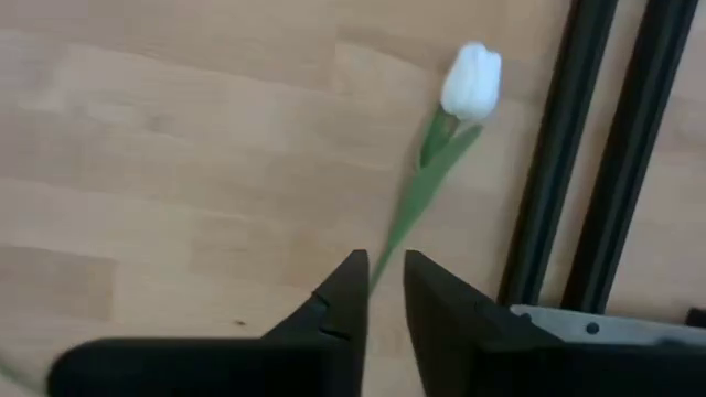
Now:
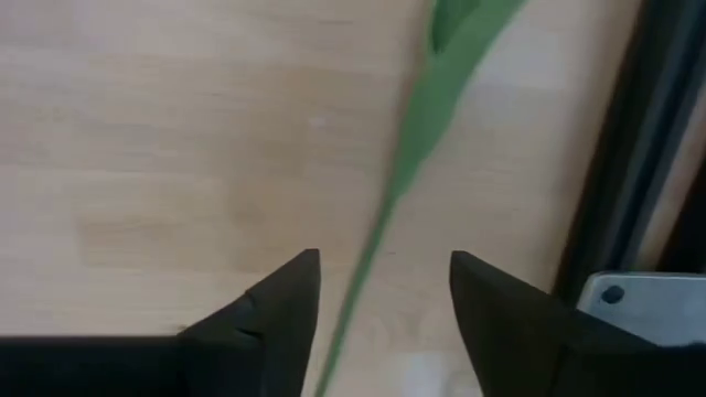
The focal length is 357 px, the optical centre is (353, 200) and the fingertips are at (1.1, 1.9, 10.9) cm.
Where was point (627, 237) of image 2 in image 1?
[532, 284]
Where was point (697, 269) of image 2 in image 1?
[578, 309]
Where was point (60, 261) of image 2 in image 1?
[175, 266]
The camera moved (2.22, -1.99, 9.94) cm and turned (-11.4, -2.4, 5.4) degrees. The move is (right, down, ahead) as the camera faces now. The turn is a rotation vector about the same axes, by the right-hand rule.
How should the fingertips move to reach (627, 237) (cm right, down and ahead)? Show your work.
Match in image 1: (532, 284)
Lens distortion: small
Corrected for the turn = (532, 284) rotated by (11.4, 2.4, -5.4) degrees = (551, 195)
Parallax in x = 551 - 627 = -76 px
Pixels from centre = 551 - 353 = 198 px
Depth = (focal length × move right - pixels from centre × move ahead) / parallax = (357 × 2.22 - 198 × 9.94) / (-76) = (792.54 - 1968.12) / (-76) = -1175.58 / (-76) = 15.5 cm
Right of the camera = (x - centre x) × depth / focal length = (627 - 353) × 15.5 / 357 = 11.9 cm
Down from the camera = (y - centre y) × depth / focal length = (237 - 200) × 15.5 / 357 = 1.6 cm
From the fingertips = (right, down, depth) - fingertips = (11.9, 1.6, 15.5) - (1.1, 1.9, 10.9) = (10.8, -0.3, 4.6) cm
Between the fingers? no
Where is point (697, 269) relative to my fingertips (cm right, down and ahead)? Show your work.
Match in image 1: (578, 309)
Lens distortion: small
Corrected for the turn = (578, 309) rotated by (11.4, 2.4, -5.4) degrees = (597, 215)
Parallax in x = 597 - 697 = -100 px
Pixels from centre = 597 - 353 = 244 px
Depth = (focal length × move right - pixels from centre × move ahead) / parallax = (357 × 2.22 - 244 × 9.94) / (-100) = (792.54 - 2425.36) / (-100) = -1632.82 / (-100) = 16.3 cm
Right of the camera ≈ 15.9 cm
Down from the camera ≈ 3.2 cm
From the fingertips = (right, down, depth) - fingertips = (15.9, 3.2, 16.3) - (1.1, 1.9, 10.9) = (14.8, 1.3, 5.4) cm
Between the fingers? no
